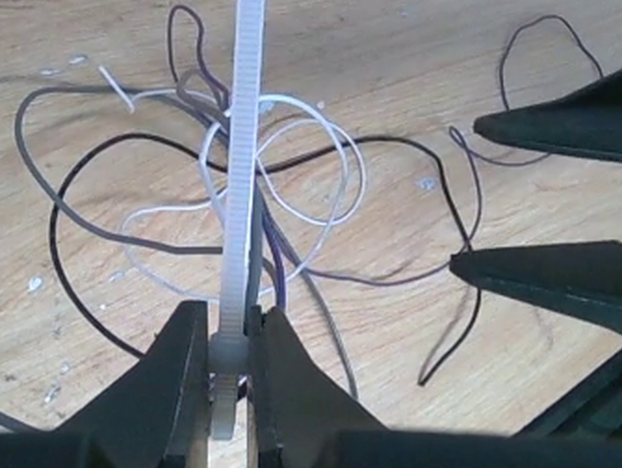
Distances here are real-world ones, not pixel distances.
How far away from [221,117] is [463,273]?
0.679 ft

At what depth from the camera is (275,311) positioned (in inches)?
5.40

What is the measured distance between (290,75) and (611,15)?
29.9 cm

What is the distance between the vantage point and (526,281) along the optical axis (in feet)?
0.679

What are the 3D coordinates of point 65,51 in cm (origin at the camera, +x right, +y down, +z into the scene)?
(-11.9, -8.9, 34.3)

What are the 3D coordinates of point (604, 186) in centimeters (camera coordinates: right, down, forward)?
(20.9, -3.4, 54.8)

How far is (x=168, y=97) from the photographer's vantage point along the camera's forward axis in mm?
370

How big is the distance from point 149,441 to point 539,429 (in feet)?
1.473

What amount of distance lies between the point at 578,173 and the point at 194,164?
29.6 centimetres

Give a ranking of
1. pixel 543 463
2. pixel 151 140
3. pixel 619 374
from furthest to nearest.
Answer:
pixel 619 374 > pixel 151 140 > pixel 543 463

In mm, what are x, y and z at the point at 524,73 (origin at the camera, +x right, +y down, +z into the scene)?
(145, -110, 518)

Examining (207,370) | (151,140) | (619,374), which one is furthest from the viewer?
(619,374)

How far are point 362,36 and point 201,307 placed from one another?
33.7 cm

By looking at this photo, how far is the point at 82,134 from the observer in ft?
1.124

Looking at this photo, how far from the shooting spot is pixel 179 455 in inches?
3.01

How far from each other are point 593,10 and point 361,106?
0.782ft

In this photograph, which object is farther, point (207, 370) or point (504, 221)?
point (504, 221)

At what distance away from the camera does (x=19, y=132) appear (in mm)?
326

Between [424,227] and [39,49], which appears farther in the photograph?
[424,227]

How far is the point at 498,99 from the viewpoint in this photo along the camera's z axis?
50.0 cm

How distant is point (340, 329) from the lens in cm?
41.1

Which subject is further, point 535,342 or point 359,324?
point 535,342

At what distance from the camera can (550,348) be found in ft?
1.639
